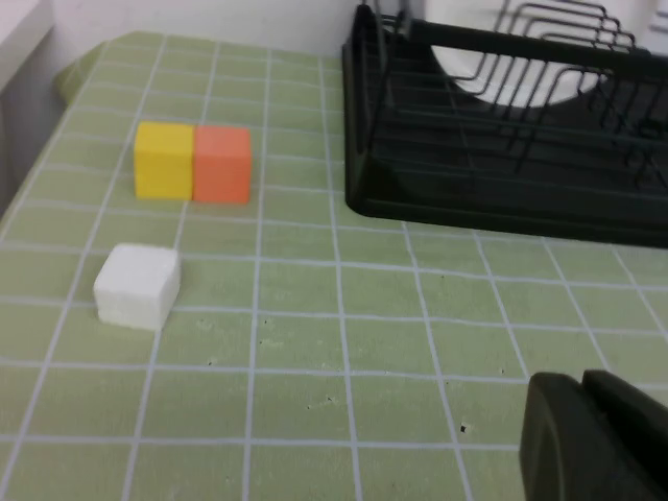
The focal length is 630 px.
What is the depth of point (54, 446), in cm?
27.6
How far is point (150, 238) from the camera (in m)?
0.387
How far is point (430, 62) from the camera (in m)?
0.586
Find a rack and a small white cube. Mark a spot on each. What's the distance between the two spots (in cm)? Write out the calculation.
Rack: at (571, 169), depth ≈ 46.6 cm
Small white cube: at (138, 282), depth ≈ 32.0 cm
Offset in the image plane ≈ 28.5 cm
Depth offset = 46.6 − 32.0 = 14.6 cm
Straight-line distance = √(offset in the image plane² + depth offset²) = √(28.5² + 14.6²) = 32.0 cm
